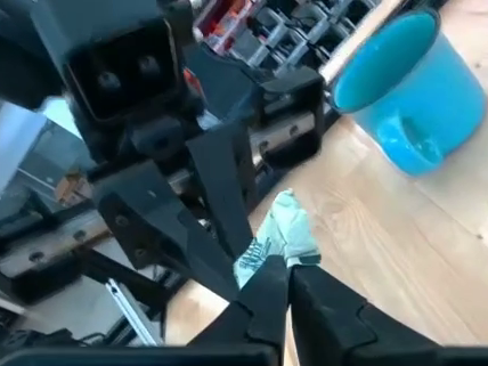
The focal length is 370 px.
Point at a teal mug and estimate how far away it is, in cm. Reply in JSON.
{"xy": [408, 90], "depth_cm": 28.4}
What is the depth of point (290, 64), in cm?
202.2
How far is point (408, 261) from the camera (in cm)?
30.5
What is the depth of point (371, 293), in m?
0.317
